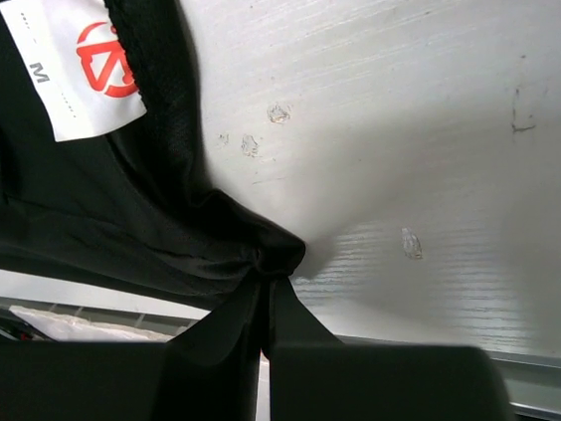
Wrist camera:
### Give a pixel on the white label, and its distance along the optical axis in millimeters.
(72, 62), 89mm

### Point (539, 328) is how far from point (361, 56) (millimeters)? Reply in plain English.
They're about 99mm apart.

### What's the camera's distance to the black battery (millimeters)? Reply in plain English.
I don't see the black battery anywhere in the frame.

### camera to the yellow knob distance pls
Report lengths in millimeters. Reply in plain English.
The camera can't see the yellow knob from here.

